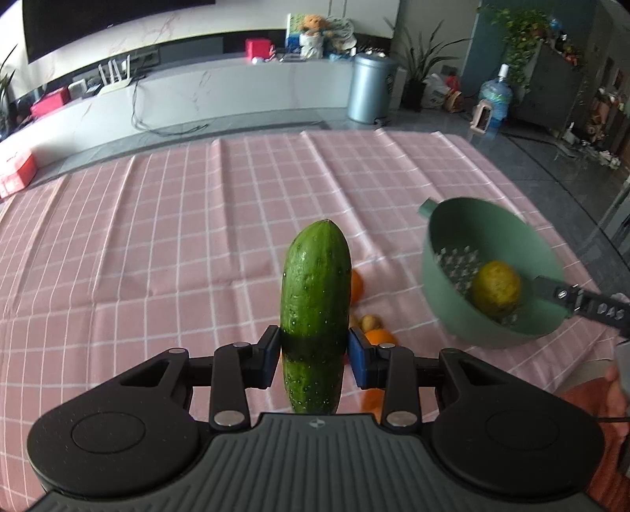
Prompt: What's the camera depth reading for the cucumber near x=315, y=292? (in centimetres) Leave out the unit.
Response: 12.4

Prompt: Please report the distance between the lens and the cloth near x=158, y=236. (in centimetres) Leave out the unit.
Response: 35.2

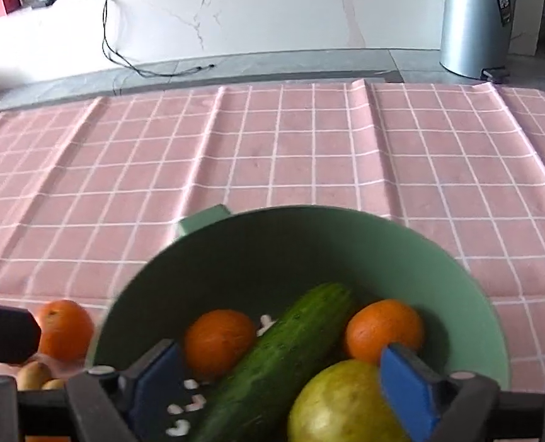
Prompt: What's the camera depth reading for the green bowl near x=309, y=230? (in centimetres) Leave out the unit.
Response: 28.0

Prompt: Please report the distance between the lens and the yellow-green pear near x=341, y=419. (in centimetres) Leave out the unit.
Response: 19.7

